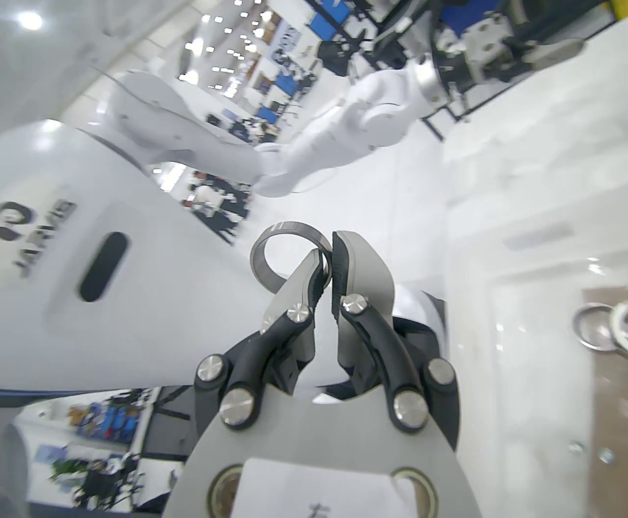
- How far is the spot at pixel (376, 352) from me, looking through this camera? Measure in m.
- Maybe 0.070 m.
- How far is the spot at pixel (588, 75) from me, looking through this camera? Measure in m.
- Maybe 0.315 m.
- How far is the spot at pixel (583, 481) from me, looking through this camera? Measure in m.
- Maybe 0.179 m.
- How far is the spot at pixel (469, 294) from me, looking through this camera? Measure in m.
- Maybe 0.309 m.
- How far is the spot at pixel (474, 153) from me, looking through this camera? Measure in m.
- Maybe 0.401 m.
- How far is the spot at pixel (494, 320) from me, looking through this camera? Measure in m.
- Maybe 0.276 m.
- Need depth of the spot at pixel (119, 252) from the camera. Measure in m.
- Looks like 0.243 m.
